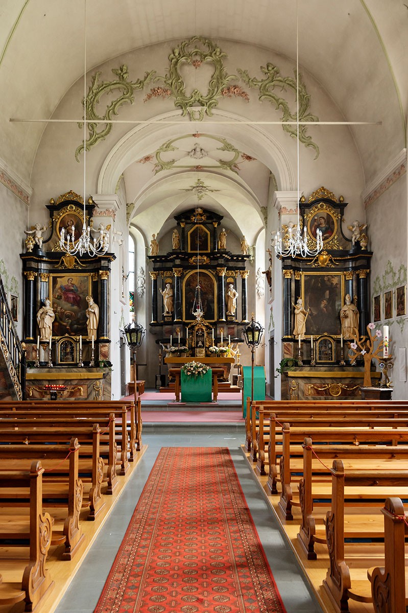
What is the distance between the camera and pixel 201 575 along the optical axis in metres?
3.98

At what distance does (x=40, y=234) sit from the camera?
15570mm

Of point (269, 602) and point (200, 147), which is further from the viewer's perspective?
point (200, 147)

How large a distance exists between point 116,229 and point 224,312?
365 inches

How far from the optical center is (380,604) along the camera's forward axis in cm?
268

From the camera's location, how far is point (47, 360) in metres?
15.6

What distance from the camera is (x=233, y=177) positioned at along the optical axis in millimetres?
20875

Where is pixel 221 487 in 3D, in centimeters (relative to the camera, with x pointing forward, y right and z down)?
(673, 21, 217)

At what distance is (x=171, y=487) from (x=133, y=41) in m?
12.6

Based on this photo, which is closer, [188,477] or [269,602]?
[269,602]

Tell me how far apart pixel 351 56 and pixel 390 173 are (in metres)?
3.02

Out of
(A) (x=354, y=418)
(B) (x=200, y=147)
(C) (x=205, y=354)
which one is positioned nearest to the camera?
(A) (x=354, y=418)

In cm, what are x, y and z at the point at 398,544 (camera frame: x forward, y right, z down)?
(252, 87, 107)

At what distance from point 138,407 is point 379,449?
5645mm

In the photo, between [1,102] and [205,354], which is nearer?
[1,102]

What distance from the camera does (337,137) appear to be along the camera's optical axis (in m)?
15.9

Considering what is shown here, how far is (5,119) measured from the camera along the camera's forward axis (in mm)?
13812

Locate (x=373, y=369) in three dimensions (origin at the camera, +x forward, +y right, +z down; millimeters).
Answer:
(14414, 4336, 1618)

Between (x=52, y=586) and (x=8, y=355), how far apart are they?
8.70 metres

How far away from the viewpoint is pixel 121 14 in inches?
546

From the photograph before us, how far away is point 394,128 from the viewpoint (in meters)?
13.3

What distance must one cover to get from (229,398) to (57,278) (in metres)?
6.21

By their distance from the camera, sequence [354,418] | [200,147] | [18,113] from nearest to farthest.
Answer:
[354,418], [18,113], [200,147]
